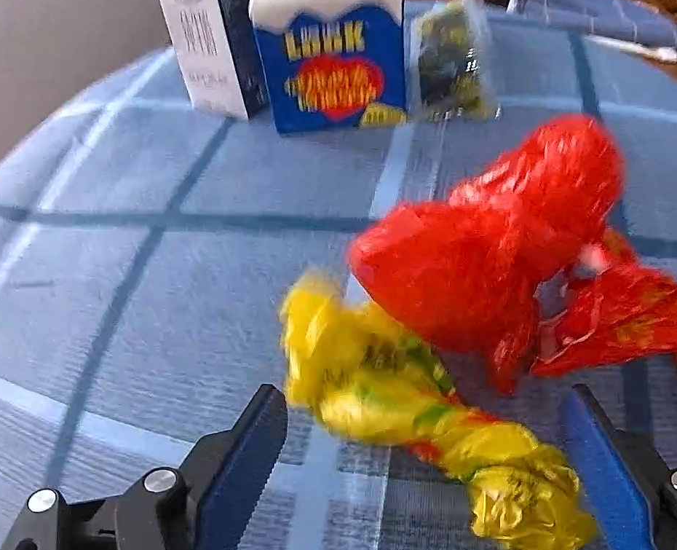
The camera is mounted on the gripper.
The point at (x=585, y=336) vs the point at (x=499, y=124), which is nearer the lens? The point at (x=585, y=336)
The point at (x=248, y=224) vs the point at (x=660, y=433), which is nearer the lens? The point at (x=660, y=433)
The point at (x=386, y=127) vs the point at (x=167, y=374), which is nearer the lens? The point at (x=167, y=374)
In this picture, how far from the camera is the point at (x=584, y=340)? 11.2 cm
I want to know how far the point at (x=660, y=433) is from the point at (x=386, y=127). 19.2 cm
